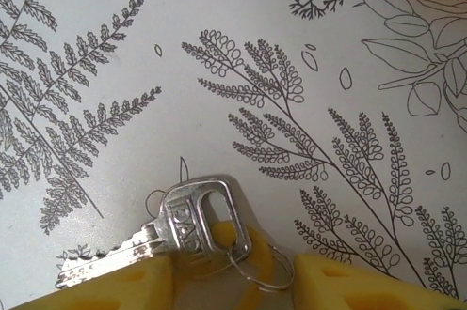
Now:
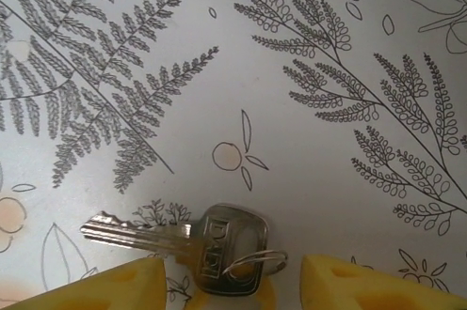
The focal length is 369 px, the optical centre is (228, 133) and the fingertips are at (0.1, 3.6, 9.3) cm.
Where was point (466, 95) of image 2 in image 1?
[425, 162]
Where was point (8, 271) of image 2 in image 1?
out of view
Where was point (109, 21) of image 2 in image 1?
[50, 50]
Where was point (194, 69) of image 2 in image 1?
[134, 109]
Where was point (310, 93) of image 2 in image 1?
[255, 145]
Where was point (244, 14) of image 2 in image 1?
[191, 55]
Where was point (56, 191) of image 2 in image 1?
out of view
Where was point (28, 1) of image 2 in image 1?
out of view
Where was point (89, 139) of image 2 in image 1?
[18, 173]
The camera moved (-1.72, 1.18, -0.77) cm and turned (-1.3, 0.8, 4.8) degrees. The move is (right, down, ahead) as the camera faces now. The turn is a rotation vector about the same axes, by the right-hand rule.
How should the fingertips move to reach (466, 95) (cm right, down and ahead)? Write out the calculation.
Match in image 1: (425, 162)
Lens distortion: small
Without the rotation = (425, 162) rotated by (1.3, -0.8, -4.8) degrees = (420, 137)
Disparity in x = 420 - 466 = -46 px
Pixels from centre = 420 - 228 = 192 px
Depth = (focal length × move right - pixels from centre × move ahead) / disparity = (369 × (-1.72) - 192 × (-0.77)) / (-46) = (-634.68 - (-147.84)) / (-46) = -486.84 / (-46) = 10.6 cm
Right of the camera = (x - centre x) × depth / focal length = (466 - 228) × 10.6 / 369 = 6.8 cm
Down from the camera = (y - centre y) × depth / focal length = (95 - 133) × 10.6 / 369 = -1.1 cm
From the fingertips = (right, down, depth) - fingertips = (6.8, -1.1, 10.6) - (0.1, 3.6, 9.3) = (6.7, -4.7, 1.3) cm
Between the fingers? no
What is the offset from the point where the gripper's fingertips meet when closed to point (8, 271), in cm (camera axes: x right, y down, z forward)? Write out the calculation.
Match in image 1: out of view, so can't triangulate
Depth ≈ 10.8 cm
Right of the camera ≈ -6.6 cm
Down from the camera ≈ 4.1 cm
From the fingertips = (right, down, depth) - fingertips = (-6.6, 4.1, 10.8) - (0.1, 3.6, 9.3) = (-6.7, 0.5, 1.5) cm
Between the fingers? no
